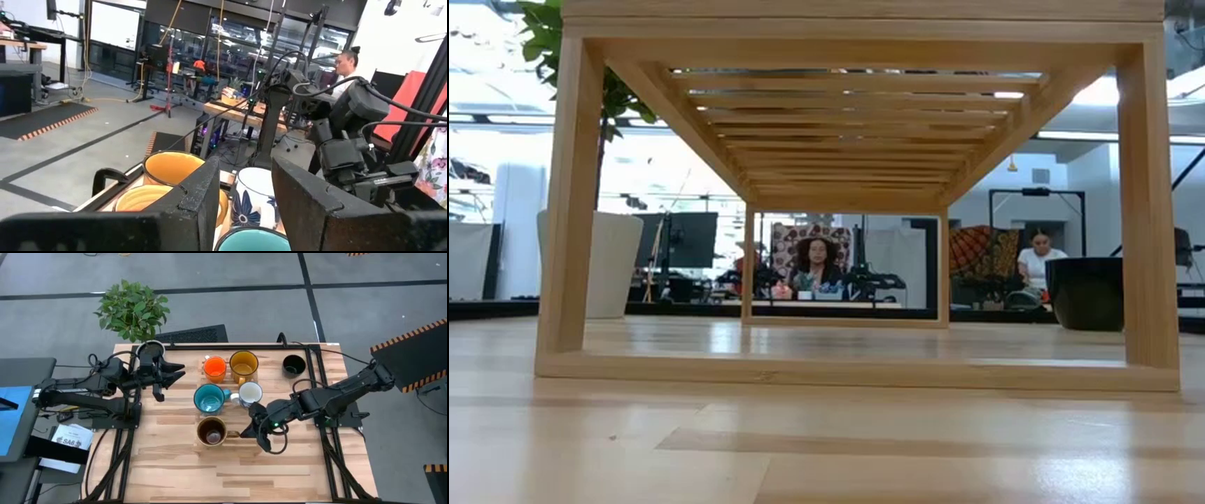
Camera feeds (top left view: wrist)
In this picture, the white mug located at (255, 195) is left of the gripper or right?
right

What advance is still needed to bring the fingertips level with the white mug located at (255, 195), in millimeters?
182 mm

